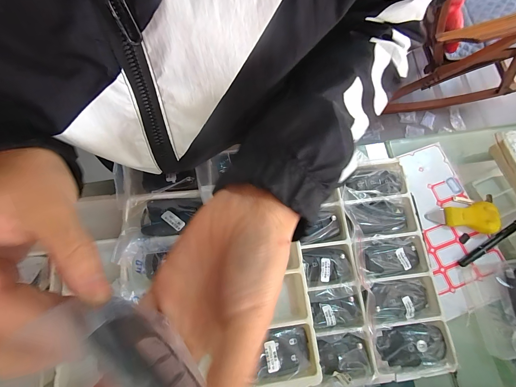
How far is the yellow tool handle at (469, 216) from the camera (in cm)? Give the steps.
Edges: (445, 223), (500, 215)
Real size ≈ 6.8 cm
Apparent size = √((500 - 445)² + (223 - 215)²) = 56 px
Focal length ≈ 250 px
Distance from the camera = focal length · real size / apparent size = 250 · 6.8 / 56 = 30.4 cm
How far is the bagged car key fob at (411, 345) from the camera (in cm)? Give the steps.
Edges: (376, 349), (445, 342)
Real size ≈ 7.3 cm
Apparent size = √((445 - 376)² + (349 - 342)²) = 69 px
Distance from the camera = focal length · real size / apparent size = 250 · 7.3 / 69 = 26.4 cm
